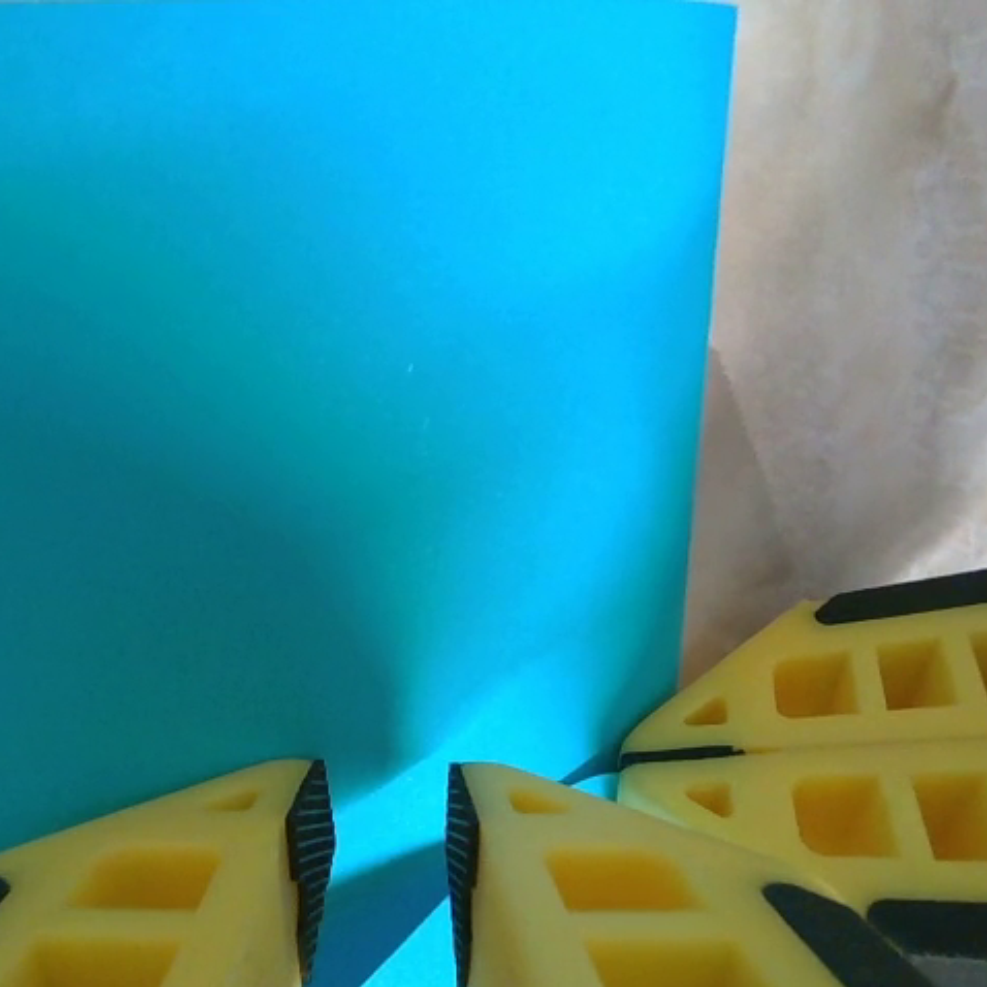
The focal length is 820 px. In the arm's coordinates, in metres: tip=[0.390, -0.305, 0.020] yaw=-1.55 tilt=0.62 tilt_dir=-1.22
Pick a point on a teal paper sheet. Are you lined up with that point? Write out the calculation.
Teal paper sheet: pixel (217, 366)
Going straight down, the gripper lands at: (367, 784)
Error right in the picture ~ -0.018 m
Error up in the picture ~ 0.050 m
Picture right, in the arm's axes = (cos(yaw), sin(yaw)) = (cos(-1.55), sin(-1.55)) = (0.021, -1.000)
Picture up, in the arm's axes = (-sin(yaw), cos(yaw)) = (1.000, 0.021)
Move = error right * picture right + error up * picture up = -0.018 * (0.021, -1.000) + 0.050 * (1.000, 0.021) = (0.050, 0.019) m
Goal = tip + move = (0.390, -0.305) + (0.050, 0.019) = (0.440, -0.286) m
Distance to move = sqrt(0.050**2 + 0.019**2) = 0.053 m
Lined up (within 0.02 m)? 0.053 >= 0.02, so no
